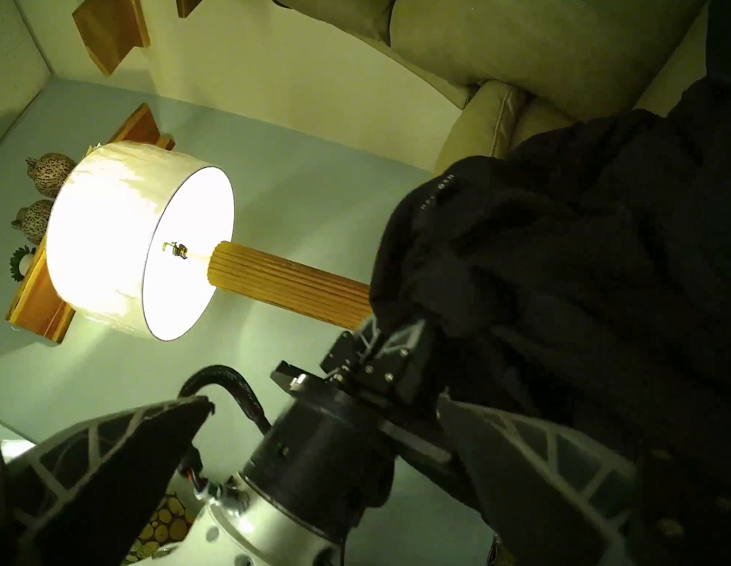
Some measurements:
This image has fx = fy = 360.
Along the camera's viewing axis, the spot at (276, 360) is 4 feet out.
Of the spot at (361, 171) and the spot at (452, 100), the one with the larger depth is the spot at (361, 171).
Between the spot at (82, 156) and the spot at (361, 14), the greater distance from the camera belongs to the spot at (82, 156).
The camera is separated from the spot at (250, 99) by 5 feet.
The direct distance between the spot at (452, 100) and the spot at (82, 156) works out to 5 feet.
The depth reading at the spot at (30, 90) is 4 feet.
